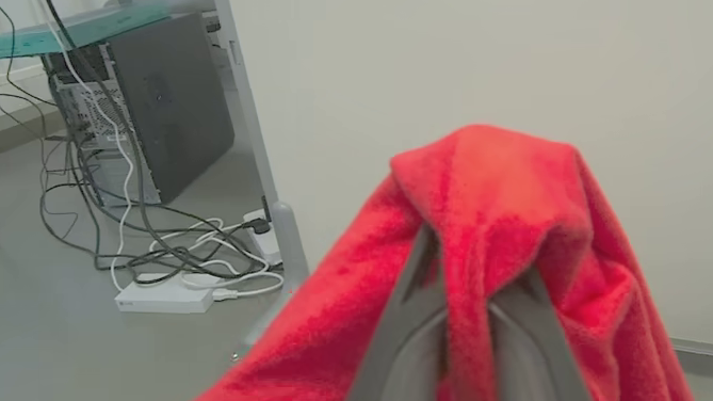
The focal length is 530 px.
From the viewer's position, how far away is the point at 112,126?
1473mm

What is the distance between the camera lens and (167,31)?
5.415ft

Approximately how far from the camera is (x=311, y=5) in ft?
2.320

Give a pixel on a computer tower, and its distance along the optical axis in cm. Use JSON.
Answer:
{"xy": [154, 100], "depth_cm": 155.8}

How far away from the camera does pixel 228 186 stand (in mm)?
1664

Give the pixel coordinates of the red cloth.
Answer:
(517,205)

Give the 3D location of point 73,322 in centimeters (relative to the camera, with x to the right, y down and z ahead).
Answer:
(-54.0, 23.5, 114.6)

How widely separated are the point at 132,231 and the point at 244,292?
0.481 meters

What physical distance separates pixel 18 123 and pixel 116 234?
49.39 inches

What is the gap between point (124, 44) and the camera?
142.4 centimetres

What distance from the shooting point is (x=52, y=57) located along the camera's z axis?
139.5 centimetres

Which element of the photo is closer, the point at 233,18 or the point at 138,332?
the point at 233,18

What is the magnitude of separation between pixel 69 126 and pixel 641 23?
1.435 metres

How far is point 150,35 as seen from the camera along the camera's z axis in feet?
5.112

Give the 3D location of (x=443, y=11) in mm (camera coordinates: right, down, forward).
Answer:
(105, -231, 621)

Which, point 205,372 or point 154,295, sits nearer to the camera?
point 205,372

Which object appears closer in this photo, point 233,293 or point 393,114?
point 393,114

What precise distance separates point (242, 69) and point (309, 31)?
0.133m

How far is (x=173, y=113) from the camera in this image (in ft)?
5.388
